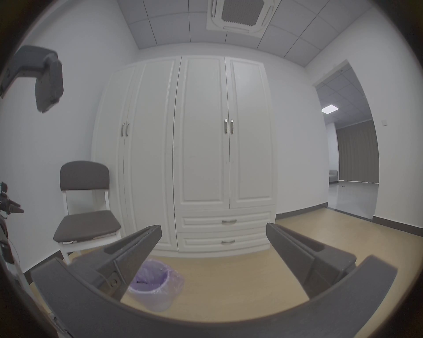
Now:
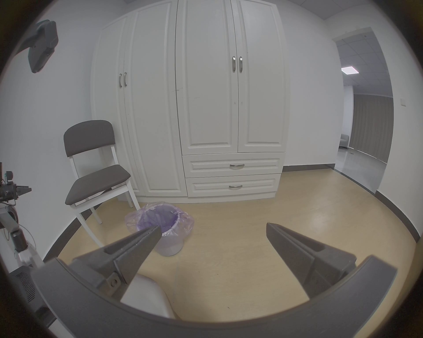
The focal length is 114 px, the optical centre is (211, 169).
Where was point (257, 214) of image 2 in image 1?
[252, 269]
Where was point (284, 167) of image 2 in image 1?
[277, 215]
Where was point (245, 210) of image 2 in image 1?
[239, 265]
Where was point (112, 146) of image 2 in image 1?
[106, 191]
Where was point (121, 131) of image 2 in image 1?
[117, 178]
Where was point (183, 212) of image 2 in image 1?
[173, 270]
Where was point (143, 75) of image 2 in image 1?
[144, 128]
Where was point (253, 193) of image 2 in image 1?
[247, 247]
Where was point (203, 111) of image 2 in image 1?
[196, 169]
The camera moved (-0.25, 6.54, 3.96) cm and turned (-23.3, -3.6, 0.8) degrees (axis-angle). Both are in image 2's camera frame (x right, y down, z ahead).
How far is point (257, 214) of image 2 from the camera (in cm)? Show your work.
Match in image 1: (252, 269)
Lens distortion: too large to triangulate
Depth by eye ≈ 82.2 cm
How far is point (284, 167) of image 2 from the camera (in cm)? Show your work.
Match in image 1: (277, 215)
Lens distortion: too large to triangulate
Depth by eye ≈ 146.6 cm
